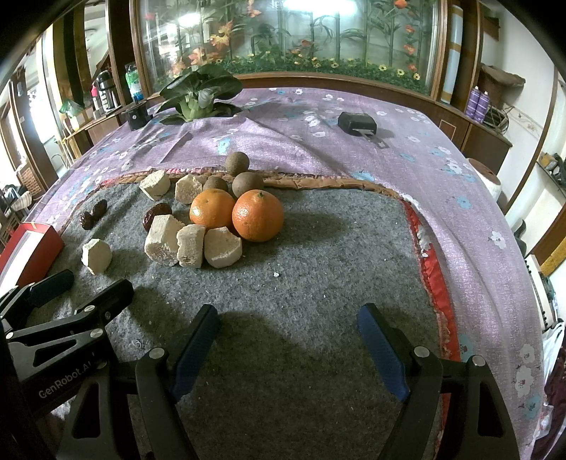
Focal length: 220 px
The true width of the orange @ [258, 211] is 1.3 inches.
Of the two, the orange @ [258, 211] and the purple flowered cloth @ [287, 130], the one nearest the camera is the orange.
